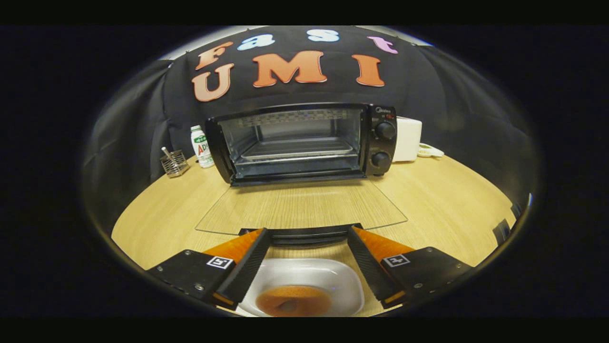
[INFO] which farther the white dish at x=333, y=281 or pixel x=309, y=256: Pixel x=309, y=256
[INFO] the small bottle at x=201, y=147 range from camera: 43.1 cm
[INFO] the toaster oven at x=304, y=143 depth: 36.0 cm
